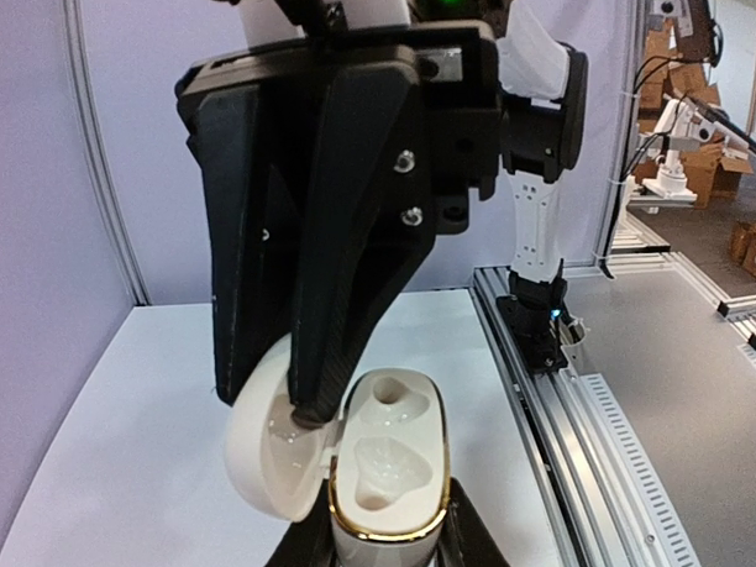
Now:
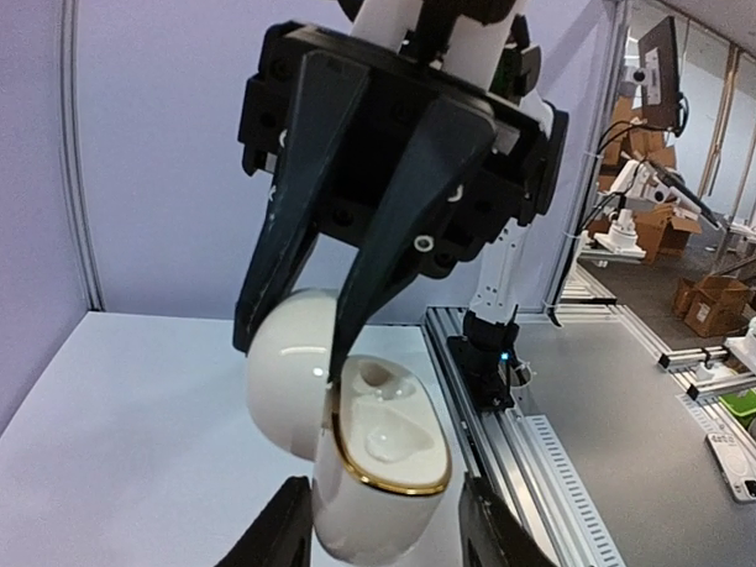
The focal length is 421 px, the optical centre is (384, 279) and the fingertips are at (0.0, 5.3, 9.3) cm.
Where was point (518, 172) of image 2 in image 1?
[483, 92]
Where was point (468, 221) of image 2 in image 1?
[458, 166]
